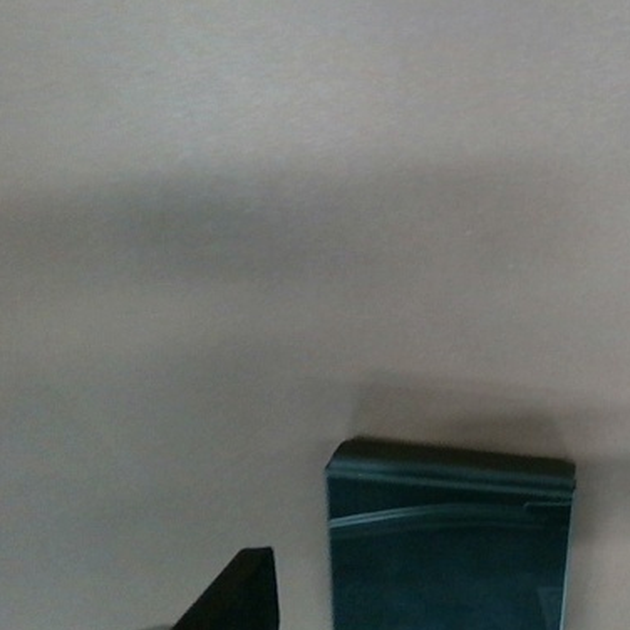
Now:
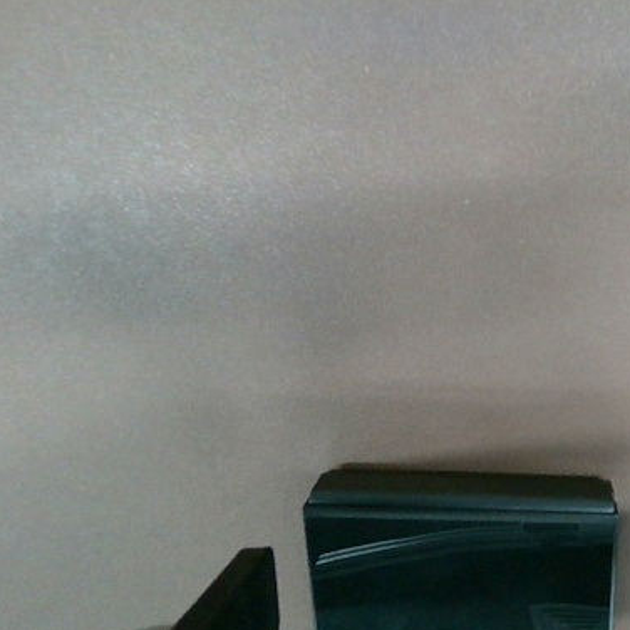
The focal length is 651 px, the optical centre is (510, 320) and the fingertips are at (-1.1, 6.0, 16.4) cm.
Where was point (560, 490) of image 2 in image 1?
[537, 464]
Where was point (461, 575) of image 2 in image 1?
[454, 535]
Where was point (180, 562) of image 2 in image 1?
[221, 508]
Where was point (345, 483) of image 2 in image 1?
[362, 451]
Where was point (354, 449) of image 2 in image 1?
[370, 423]
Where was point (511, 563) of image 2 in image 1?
[494, 526]
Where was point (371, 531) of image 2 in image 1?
[382, 496]
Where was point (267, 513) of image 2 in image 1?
[294, 471]
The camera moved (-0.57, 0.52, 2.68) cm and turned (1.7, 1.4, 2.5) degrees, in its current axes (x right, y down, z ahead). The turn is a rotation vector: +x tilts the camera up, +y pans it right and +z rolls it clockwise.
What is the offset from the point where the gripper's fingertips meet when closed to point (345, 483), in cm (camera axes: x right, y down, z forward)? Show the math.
Match in image 1: (362, 451)
Lens distortion: small
Corrected for the turn = (362, 451) rotated by (-1.7, -1.4, -2.5) degrees = (351, 479)
Shift in x = 351 - 345 = 6 px, too small to triangulate
Depth ≈ 15.3 cm
Right of the camera = (x - centre x) * depth / focal length = (345 - 510) * 15.3 / 651 = -3.9 cm
Down from the camera = (y - centre y) * depth / focal length = (483 - 320) * 15.3 / 651 = 3.8 cm
Offset = (right, down, depth) - fingertips = (-3.9, 3.8, 15.3) - (-1.1, 6.0, 16.4) = (-2.8, -2.2, -1.1) cm
Between the fingers? no
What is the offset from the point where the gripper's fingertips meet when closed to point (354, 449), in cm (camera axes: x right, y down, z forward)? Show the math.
Match in image 1: (370, 423)
Lens distortion: small
Corrected for the turn = (370, 423) rotated by (-1.7, -1.4, -2.5) degrees = (358, 450)
Shift in x = 358 - 354 = 4 px, too small to triangulate
Depth ≈ 15.8 cm
Right of the camera = (x - centre x) * depth / focal length = (354 - 510) * 15.8 / 651 = -3.8 cm
Down from the camera = (y - centre y) * depth / focal length = (449 - 320) * 15.8 / 651 = 3.1 cm
Offset = (right, down, depth) - fingertips = (-3.8, 3.1, 15.8) - (-1.1, 6.0, 16.4) = (-2.7, -2.9, -0.6) cm
Between the fingers? no
